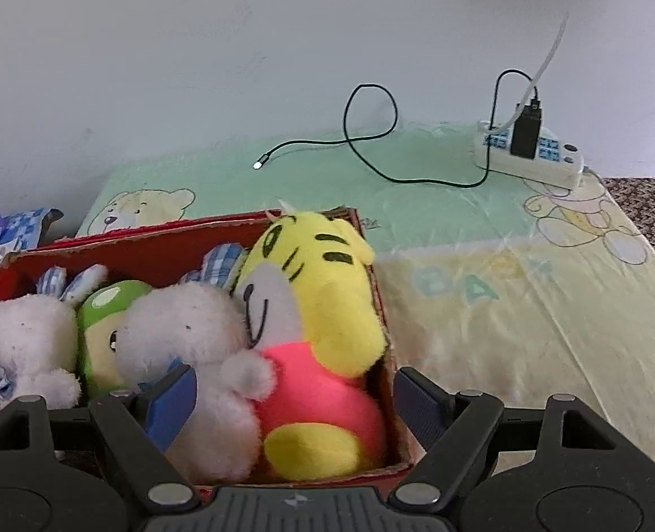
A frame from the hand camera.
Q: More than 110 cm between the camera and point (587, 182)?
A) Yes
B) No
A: B)
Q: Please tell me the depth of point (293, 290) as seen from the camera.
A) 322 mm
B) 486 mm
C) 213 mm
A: C)
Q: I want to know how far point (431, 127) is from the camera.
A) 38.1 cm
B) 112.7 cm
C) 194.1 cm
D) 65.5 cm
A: D)
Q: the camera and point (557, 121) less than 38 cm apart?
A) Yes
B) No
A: B)
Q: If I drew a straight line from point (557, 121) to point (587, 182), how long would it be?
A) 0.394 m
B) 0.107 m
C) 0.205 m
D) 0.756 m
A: C)
